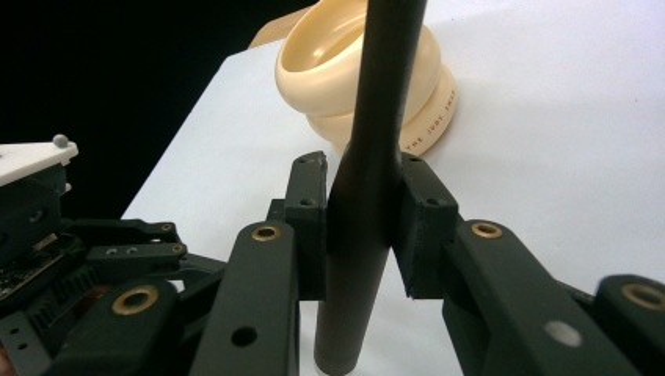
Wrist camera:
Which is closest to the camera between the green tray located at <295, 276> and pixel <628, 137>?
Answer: I can't find the green tray in this picture.
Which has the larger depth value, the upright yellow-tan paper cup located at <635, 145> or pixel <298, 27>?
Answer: I don't see an upright yellow-tan paper cup.
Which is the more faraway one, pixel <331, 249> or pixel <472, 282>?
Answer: Given pixel <331, 249> and pixel <472, 282>, the farther one from the lens is pixel <331, 249>.
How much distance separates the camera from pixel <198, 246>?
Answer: Seen from the camera, pixel <198, 246> lies at a depth of 35.5 cm.
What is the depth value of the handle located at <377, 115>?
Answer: The estimated depth of the handle located at <377, 115> from the camera is 7.9 cm.
